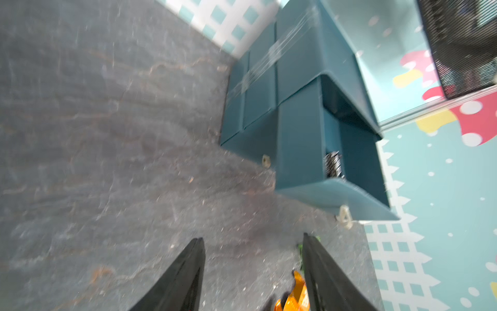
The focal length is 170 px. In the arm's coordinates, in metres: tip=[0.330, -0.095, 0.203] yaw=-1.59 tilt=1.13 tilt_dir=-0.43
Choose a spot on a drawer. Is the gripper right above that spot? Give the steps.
Drawer: at (298, 139)
Where the gripper would land: (154, 253)
Error right in the picture: about 0.068 m
Error up in the picture: about 0.096 m
Picture right, in the arm's axes = (cos(yaw), sin(yaw)) = (cos(-1.59), sin(-1.59)) = (-0.019, -1.000)
Picture up, in the arm's axes = (-sin(yaw), cos(yaw)) = (1.000, -0.019)
Move = error right * picture right + error up * picture up = 0.068 * (-0.019, -1.000) + 0.096 * (1.000, -0.019) = (0.095, -0.070) m
Goal = tip + move = (0.330, -0.095) + (0.095, -0.070) = (0.425, -0.165) m
Length of the move = sqrt(0.095^2 + (-0.070)^2) = 0.118 m
Lined up (within 0.02 m)? 0.118 >= 0.02, so no
